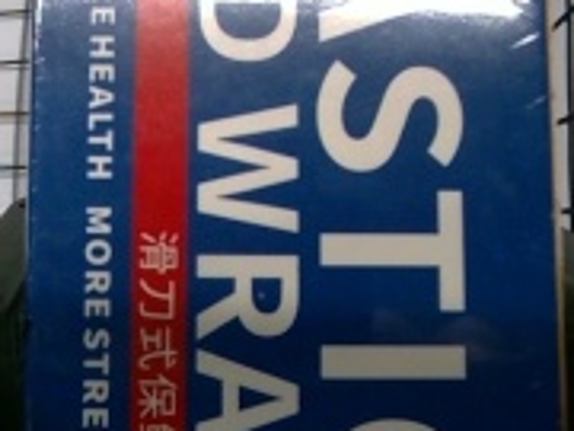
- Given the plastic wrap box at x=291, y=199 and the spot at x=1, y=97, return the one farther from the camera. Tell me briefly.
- The spot at x=1, y=97 lies farther out.
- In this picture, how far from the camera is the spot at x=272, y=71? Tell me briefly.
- About 0.058 metres.
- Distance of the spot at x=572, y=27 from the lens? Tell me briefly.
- It's about 0.155 metres away.
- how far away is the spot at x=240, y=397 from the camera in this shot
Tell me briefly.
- Looks like 0.057 metres.
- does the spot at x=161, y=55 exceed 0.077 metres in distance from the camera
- no
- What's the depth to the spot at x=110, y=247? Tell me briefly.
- Its depth is about 0.056 metres.
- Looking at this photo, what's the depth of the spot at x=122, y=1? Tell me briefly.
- It's roughly 0.057 metres from the lens.
